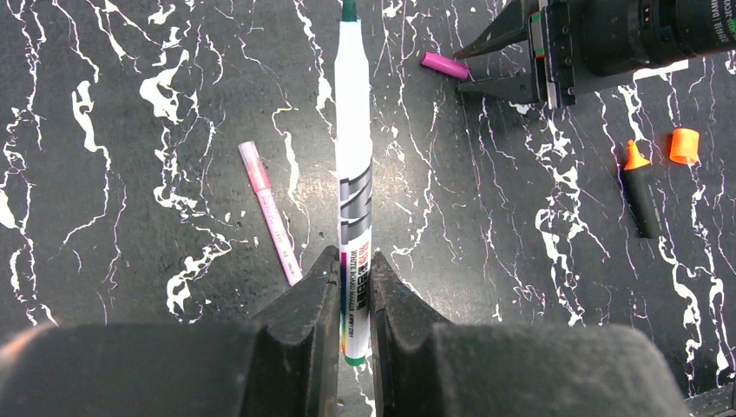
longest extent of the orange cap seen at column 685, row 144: 0.04 meters.
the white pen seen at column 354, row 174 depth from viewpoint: 0.10 meters.
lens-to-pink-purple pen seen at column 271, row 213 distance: 0.29 meters.
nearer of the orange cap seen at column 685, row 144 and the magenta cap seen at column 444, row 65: The magenta cap.
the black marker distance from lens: 0.37 meters.
